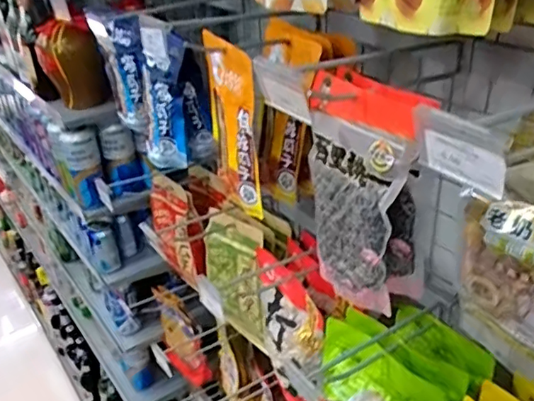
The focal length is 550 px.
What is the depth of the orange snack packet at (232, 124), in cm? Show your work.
Endpoints: (225, 40), (246, 212)
Physical size ≈ 22.0 cm
Size in pixels = √((246 − 225)² + (212 − 40)²) = 173 px
Depth = focal length × physical size / size in pixels = 550 × 22.0 / 173 = 69.9 cm
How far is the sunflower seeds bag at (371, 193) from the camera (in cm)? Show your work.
Endpoints: (347, 79), (362, 309)
Physical size ≈ 22.8 cm
Size in pixels = √((362 − 347)² + (309 − 79)²) = 230 px
Depth = focal length × physical size / size in pixels = 550 × 22.8 / 230 = 54.5 cm
